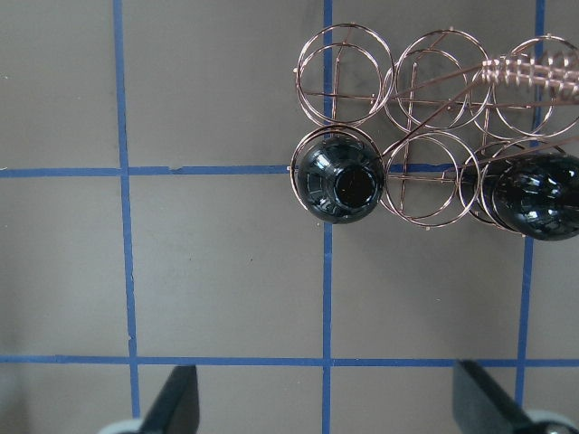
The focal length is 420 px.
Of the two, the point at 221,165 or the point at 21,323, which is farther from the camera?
the point at 21,323

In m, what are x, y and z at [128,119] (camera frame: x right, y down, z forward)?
(-0.198, -0.112, 0.495)

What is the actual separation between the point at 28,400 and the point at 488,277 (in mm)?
607

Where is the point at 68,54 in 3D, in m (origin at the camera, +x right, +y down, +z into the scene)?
(-0.266, -0.187, 0.488)

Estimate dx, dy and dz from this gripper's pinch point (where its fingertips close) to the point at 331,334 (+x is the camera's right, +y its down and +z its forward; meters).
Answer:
(0.034, 0.089, 0.358)

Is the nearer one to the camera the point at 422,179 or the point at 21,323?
the point at 422,179

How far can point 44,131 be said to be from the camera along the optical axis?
19.68 inches

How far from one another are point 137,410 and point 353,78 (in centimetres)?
49.5

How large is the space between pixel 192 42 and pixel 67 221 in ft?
0.863

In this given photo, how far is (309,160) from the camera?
33.7 centimetres

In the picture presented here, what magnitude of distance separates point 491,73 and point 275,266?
0.370 metres

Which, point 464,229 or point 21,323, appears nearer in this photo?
point 464,229

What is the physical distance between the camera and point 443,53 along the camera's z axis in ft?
1.517

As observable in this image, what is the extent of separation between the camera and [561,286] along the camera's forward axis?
1.642 ft

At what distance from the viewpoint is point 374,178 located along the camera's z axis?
24.3 cm

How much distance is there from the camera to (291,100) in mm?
486

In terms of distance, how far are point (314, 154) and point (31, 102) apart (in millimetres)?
376

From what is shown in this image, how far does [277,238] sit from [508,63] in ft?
1.187

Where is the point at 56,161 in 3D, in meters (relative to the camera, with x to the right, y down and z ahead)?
(-0.288, -0.064, 0.504)

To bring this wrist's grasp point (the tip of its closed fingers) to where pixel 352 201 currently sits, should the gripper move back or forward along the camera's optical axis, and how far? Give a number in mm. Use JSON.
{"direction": "forward", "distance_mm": 85}

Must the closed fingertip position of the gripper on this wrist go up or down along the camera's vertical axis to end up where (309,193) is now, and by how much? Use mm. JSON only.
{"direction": "up", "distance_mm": 76}

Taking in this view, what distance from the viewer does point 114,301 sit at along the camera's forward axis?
522 mm

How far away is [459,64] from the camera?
47.1 cm

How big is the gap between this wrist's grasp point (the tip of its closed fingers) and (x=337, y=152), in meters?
0.201

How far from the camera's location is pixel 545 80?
16.9cm
